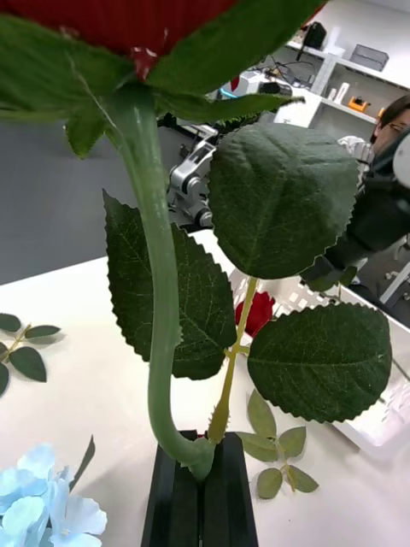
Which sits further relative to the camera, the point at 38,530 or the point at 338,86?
the point at 338,86

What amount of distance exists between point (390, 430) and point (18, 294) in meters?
0.591

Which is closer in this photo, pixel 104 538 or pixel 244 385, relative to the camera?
pixel 104 538

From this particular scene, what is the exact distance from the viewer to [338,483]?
0.441m

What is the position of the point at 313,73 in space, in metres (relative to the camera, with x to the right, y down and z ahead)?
(1.645, -2.995, 4.968)

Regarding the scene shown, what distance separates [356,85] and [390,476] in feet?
18.371

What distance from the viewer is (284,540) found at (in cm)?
35.8

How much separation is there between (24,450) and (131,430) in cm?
11.5

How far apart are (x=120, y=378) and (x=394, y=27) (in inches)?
229.86

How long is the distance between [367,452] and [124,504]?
13.50 inches

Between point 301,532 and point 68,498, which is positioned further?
point 301,532

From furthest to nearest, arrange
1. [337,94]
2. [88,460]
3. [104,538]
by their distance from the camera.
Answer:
[337,94] > [88,460] > [104,538]

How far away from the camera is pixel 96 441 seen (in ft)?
1.225

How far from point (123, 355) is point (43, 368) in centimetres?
11.0

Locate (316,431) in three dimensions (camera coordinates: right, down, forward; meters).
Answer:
(0.171, 0.238, 0.502)

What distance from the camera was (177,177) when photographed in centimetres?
205.6

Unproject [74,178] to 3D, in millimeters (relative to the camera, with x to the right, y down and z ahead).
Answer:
(-1138, -848, 2960)

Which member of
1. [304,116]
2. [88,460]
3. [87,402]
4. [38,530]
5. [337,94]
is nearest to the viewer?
[38,530]

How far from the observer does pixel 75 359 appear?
0.453 meters

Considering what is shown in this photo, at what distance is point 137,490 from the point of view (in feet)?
1.140

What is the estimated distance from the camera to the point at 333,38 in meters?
4.842

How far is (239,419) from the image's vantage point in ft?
1.546

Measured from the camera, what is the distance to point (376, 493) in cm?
44.9
